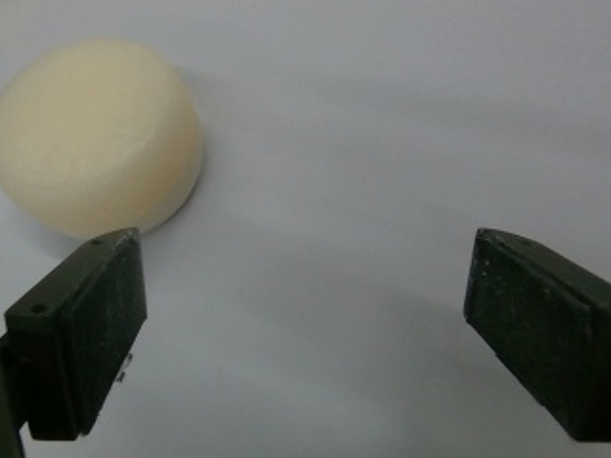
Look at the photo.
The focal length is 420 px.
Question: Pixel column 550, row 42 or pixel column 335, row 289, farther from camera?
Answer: pixel column 550, row 42

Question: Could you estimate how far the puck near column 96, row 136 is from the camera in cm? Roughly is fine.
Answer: approximately 11 cm

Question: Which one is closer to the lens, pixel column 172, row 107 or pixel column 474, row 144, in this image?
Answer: pixel column 172, row 107

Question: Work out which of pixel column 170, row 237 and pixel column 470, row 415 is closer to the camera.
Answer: pixel column 470, row 415

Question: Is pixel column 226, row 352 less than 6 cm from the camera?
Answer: no

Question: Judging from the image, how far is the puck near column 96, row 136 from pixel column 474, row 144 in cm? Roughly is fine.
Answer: approximately 12 cm

